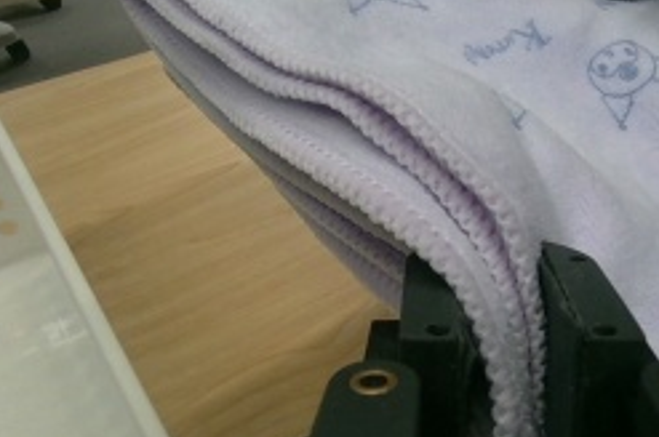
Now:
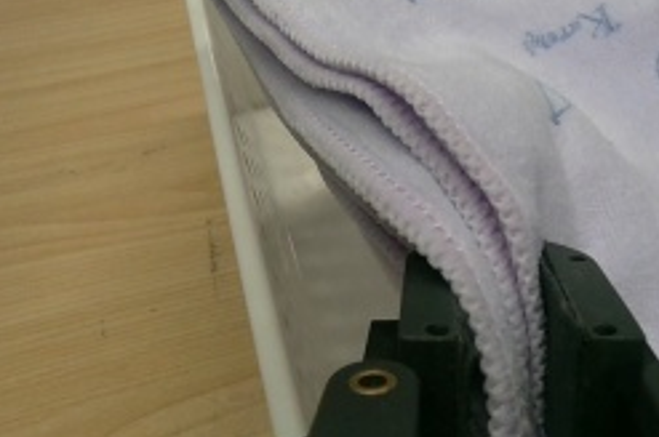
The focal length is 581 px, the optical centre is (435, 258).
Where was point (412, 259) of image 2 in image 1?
on the gripper
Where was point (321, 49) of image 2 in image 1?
moved
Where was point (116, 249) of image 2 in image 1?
out of view
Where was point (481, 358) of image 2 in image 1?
moved
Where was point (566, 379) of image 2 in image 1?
on the gripper
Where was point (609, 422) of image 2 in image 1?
on the gripper
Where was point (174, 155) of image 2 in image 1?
out of view
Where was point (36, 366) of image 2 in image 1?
out of view
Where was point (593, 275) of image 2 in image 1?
on the gripper
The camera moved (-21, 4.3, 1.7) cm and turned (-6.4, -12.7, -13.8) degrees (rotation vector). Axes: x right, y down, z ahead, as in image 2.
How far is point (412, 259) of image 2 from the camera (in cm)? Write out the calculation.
Same point in image 1: it moves with the camera, so can't triangulate
Estimated depth: about 9.7 cm
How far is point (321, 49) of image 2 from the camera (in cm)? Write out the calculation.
Same point in image 1: it moved, so can't triangulate
Estimated depth: about 10.9 cm
